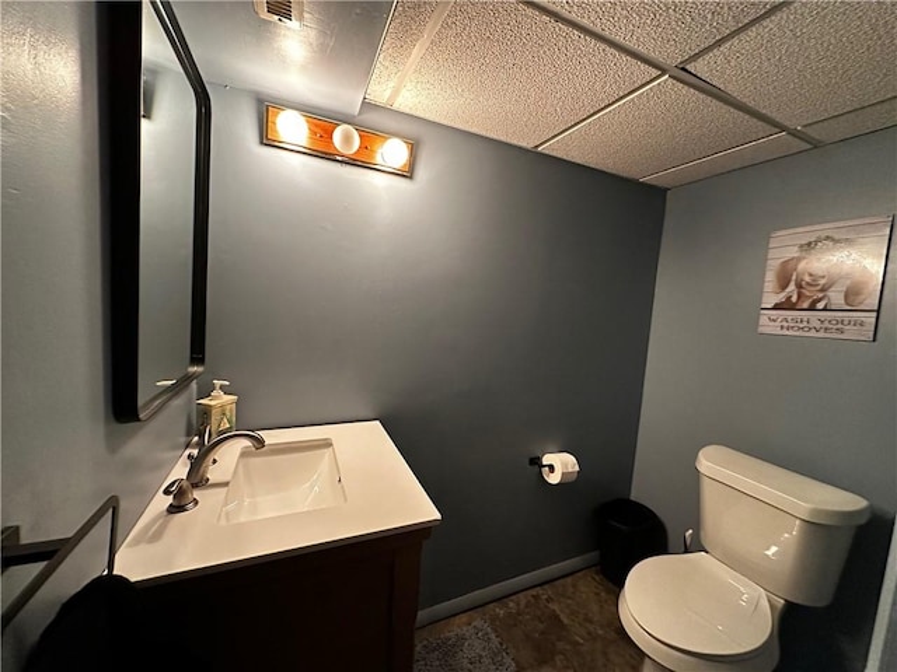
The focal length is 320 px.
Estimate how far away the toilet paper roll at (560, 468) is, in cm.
164.0
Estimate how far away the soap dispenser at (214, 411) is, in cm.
106.2
